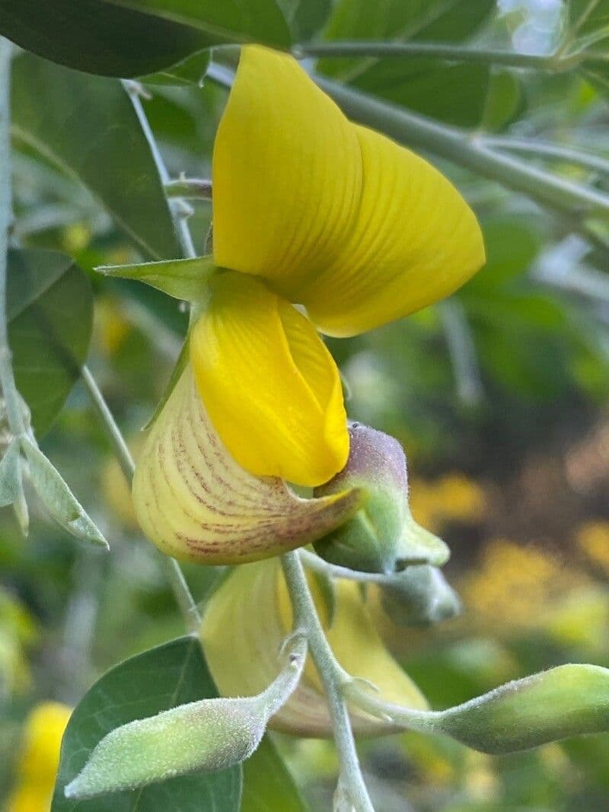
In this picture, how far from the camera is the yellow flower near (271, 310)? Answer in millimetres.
It's about 108 millimetres away.
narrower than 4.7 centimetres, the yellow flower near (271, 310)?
Yep
